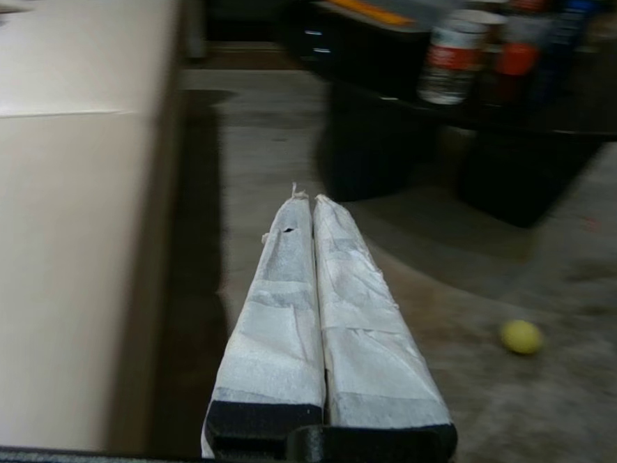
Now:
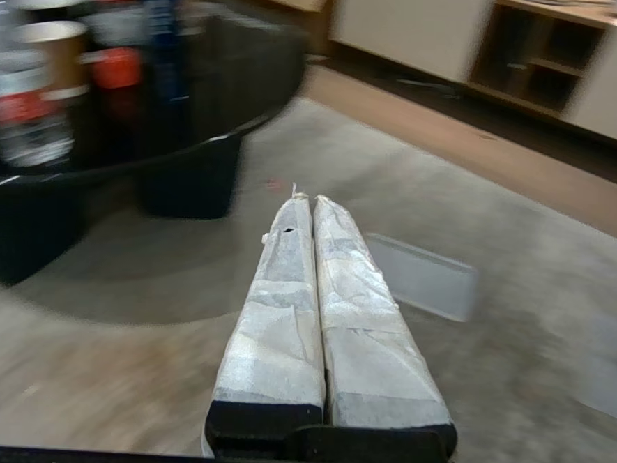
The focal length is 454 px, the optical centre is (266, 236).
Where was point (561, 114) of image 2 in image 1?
out of view
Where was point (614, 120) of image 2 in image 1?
out of view
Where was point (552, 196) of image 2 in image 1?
out of view
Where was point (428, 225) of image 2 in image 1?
[602, 261]
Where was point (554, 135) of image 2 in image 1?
out of view
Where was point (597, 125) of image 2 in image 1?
out of view
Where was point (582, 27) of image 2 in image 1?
out of view
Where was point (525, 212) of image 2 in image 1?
out of view
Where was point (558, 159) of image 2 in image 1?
out of view
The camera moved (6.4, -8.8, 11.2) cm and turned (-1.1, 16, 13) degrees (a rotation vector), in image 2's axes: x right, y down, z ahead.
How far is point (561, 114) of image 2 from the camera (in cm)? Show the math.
Match in image 1: out of view, so can't triangulate
Depth by eye ≈ 149.6 cm
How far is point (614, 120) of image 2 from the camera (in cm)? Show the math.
Match in image 1: out of view, so can't triangulate
Depth by eye ≈ 139.9 cm
